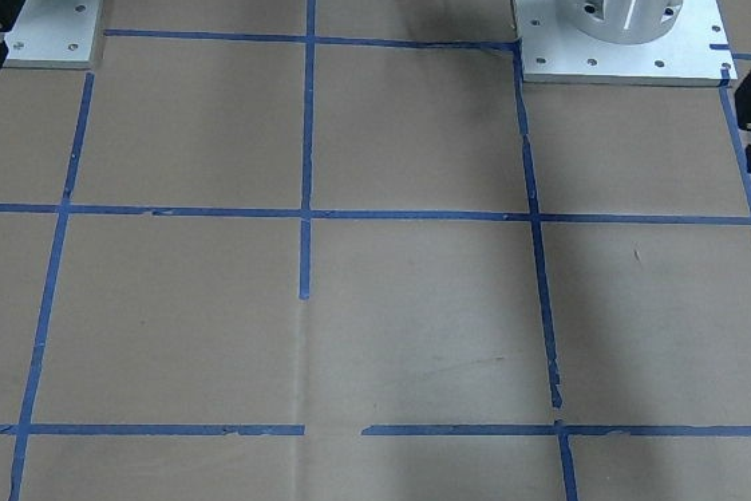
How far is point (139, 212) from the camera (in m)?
0.960
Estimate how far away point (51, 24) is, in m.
1.068
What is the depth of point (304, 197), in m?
0.984
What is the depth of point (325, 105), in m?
1.036
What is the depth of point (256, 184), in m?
0.989
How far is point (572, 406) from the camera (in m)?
0.874
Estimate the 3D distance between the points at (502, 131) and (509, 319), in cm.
23.8
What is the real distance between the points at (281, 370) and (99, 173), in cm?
30.4
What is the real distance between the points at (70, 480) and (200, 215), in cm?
29.4
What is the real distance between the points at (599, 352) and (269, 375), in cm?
31.9
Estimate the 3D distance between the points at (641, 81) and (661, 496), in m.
0.497
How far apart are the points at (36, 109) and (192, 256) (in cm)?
26.3
